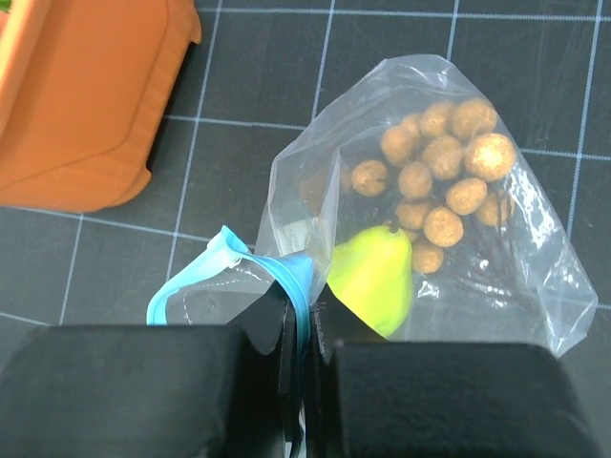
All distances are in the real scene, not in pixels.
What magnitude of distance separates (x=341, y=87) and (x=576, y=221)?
0.21 metres

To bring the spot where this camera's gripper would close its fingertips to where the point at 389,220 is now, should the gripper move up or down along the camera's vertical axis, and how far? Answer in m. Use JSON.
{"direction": "up", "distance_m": 0.024}

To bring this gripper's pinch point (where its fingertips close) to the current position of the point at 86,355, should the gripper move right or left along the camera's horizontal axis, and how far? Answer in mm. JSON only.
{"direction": "left", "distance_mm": 16}

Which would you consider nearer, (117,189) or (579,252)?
(579,252)

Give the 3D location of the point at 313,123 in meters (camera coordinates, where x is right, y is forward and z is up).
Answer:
(0.006, 0.320, 0.090)

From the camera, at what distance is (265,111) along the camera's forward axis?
331mm

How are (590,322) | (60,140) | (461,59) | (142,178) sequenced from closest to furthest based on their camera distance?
(60,140), (590,322), (461,59), (142,178)

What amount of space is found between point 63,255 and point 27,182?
152mm

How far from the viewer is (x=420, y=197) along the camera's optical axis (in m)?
0.29

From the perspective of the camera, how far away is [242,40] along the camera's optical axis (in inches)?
13.48

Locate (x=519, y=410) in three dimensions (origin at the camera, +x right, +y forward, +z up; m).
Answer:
(0.017, 0.030, -0.015)

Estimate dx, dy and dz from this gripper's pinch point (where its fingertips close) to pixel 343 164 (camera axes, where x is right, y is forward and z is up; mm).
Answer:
(33, 164, 71)

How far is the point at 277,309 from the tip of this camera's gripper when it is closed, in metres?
0.06

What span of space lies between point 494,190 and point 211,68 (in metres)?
0.27

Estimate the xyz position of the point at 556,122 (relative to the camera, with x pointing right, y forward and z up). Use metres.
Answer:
(0.190, 0.282, 0.081)

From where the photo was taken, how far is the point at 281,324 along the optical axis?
0.275 ft

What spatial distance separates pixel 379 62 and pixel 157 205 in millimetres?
235

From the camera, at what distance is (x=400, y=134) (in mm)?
297

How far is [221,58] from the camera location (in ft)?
1.13

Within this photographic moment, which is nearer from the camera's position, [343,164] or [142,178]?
[343,164]

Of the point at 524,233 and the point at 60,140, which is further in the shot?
the point at 524,233

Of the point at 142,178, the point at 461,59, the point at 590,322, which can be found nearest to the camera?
the point at 590,322

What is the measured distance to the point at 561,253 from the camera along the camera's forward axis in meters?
0.27

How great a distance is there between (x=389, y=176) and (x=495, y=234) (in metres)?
0.09

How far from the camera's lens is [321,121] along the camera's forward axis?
12.56 inches

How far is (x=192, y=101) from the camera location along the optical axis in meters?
0.35
